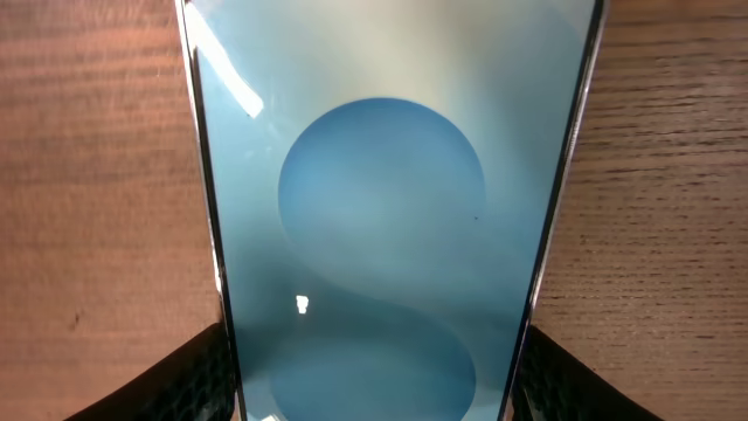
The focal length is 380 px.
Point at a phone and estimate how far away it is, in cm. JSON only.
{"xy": [388, 109], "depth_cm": 7.3}
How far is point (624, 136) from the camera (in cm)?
8.0
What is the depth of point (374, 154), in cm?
7.6
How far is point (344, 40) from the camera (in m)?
0.069
